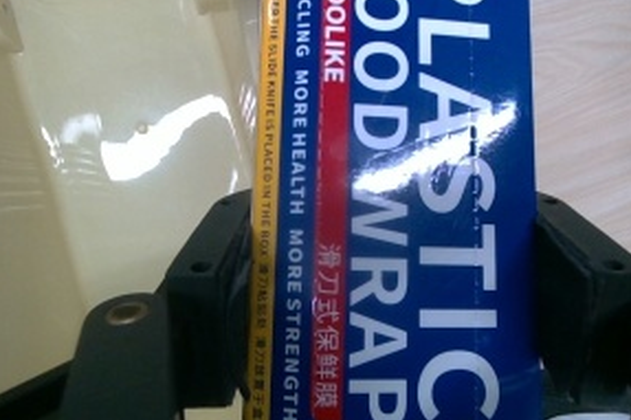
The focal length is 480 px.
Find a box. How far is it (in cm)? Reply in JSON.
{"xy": [396, 368], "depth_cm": 8.4}
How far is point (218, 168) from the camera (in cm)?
34.8
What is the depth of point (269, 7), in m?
0.093
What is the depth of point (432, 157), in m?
0.092
